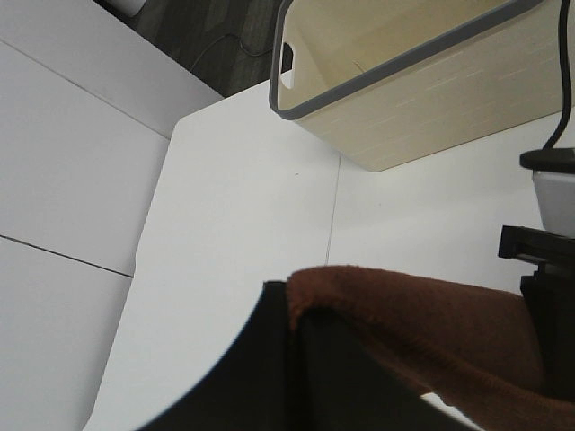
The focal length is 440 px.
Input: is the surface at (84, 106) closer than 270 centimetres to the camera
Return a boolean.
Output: true
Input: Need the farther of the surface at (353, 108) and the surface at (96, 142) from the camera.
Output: the surface at (96, 142)
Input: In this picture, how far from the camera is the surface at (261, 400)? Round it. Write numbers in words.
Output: seven centimetres
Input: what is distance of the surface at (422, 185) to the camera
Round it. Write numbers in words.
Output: sixty-five centimetres
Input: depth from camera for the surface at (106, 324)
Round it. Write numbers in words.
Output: one hundred six centimetres
